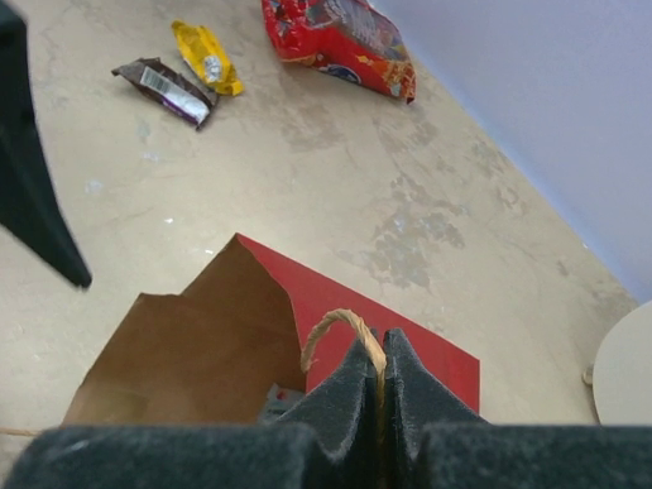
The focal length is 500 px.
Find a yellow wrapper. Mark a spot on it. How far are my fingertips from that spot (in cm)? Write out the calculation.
Where the fingertips would meet: pixel (381, 337), depth ≈ 15.0 cm
Yellow wrapper: pixel (201, 49), depth ≈ 60.6 cm
Ahead = object depth - fingertip depth = 60.6 - 15.0 = 45.6 cm
Right of the fingertips ≈ -22.5 cm
Down from the fingertips ≈ -30.5 cm
Total distance = sqrt(ahead^2 + right^2 + down^2) = sqrt(45.6^2 + (-22.5)^2 + (-30.5)^2) = 59.3 cm
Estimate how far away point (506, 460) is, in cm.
3.3
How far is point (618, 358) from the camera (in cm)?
52.3
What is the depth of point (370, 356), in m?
0.116
